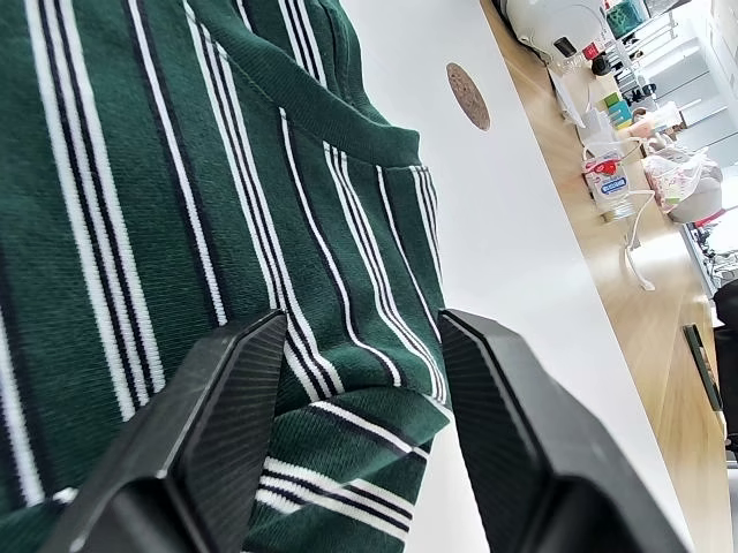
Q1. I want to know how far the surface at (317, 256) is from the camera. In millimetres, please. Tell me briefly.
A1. Around 110 mm.

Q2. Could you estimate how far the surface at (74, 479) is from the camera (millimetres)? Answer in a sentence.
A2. It's 61 mm away.

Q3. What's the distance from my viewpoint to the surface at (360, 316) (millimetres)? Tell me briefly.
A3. Maybe 112 mm.

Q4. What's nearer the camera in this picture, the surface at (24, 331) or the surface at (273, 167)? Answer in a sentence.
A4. The surface at (24, 331) is nearer.

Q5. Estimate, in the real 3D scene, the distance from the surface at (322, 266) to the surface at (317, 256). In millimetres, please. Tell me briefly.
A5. About 4 mm, straight-line.

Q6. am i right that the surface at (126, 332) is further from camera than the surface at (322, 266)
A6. No.

